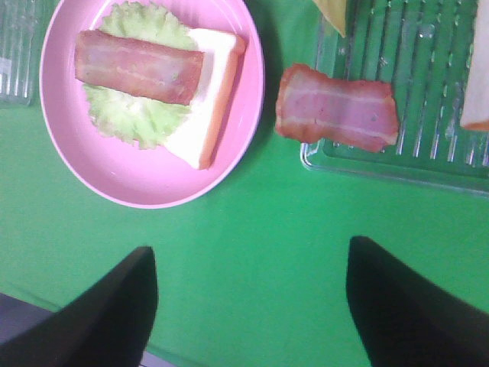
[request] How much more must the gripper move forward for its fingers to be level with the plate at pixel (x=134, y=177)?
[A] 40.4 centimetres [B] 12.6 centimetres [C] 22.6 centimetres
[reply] [C] 22.6 centimetres
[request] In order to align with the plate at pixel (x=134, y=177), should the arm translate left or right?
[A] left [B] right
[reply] [A] left
